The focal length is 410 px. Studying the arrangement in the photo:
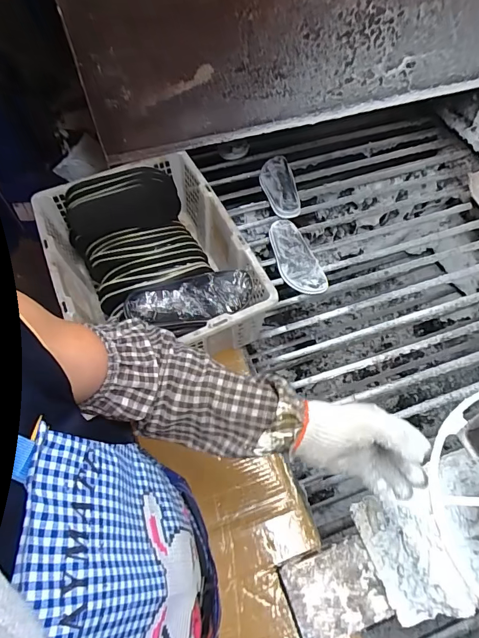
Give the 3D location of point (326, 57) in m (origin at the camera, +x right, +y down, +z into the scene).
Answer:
(0.191, -0.577, 0.895)

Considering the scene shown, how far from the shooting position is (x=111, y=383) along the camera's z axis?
1.323ft

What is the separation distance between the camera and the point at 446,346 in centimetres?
134.8

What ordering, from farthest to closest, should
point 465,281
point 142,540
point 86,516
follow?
point 465,281 > point 142,540 > point 86,516

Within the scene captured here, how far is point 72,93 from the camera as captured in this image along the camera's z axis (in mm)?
1429

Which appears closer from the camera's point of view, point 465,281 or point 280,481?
point 280,481

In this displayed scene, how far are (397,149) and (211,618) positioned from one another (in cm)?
129.4

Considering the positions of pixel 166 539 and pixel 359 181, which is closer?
pixel 166 539

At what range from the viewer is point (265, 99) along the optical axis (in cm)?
92.5

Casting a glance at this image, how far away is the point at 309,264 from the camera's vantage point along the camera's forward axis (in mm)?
981

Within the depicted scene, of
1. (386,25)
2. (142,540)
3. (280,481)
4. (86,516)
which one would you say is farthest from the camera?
(386,25)

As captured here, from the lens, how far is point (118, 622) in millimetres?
290

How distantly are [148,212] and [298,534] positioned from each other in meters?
0.708

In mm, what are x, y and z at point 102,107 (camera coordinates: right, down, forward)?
(-275, -425, 816)

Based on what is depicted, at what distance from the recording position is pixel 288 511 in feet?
2.194

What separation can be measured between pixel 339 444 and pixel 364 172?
101.1cm

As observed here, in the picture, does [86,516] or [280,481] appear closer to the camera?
[86,516]

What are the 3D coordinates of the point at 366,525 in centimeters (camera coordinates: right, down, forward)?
(19.7, 32.1, 62.9)

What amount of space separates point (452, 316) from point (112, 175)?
1.117 meters

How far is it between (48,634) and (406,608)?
526 millimetres

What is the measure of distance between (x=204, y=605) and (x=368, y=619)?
28.9 cm

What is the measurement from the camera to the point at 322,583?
59.6 centimetres

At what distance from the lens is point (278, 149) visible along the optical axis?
49.99 inches
